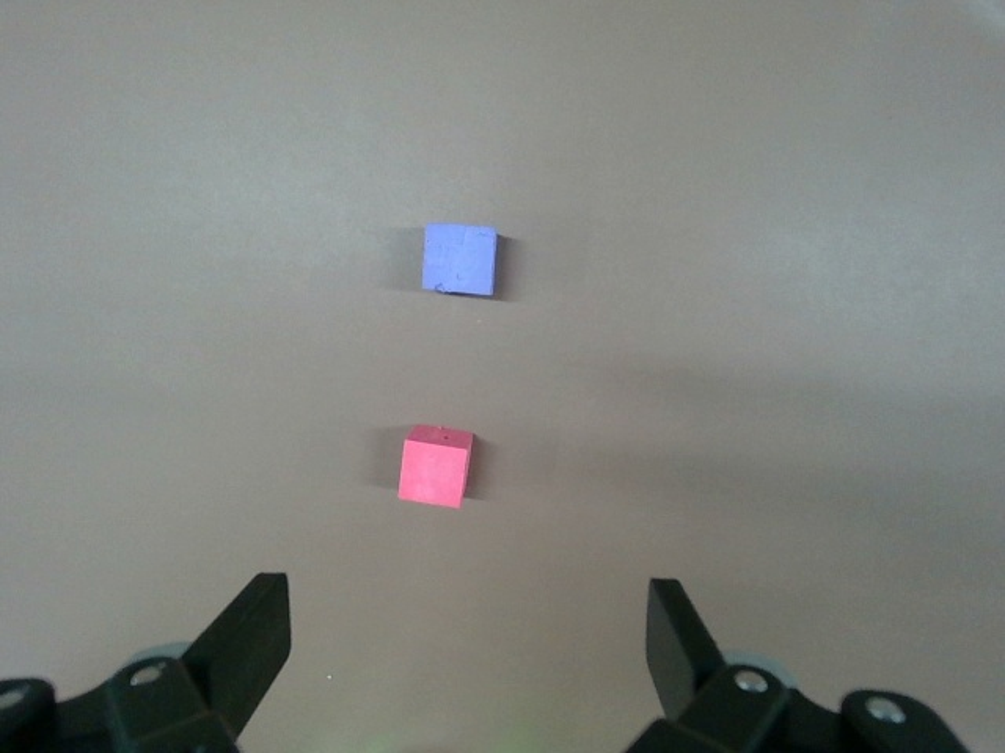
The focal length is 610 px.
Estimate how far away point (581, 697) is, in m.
0.672
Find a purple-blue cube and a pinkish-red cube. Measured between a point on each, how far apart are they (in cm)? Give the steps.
Purple-blue cube: pixel (459, 262), depth ≈ 53.6 cm
Pinkish-red cube: pixel (437, 454), depth ≈ 56.6 cm
Gap in the image plane ≈ 17.3 cm
Depth gap = 56.6 - 53.6 = 3.0 cm
Distance = √(gap in the image plane² + depth gap²) = √(17.3² + 3.0²) = 17.6 cm
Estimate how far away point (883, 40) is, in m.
0.553
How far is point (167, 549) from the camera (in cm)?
65.1
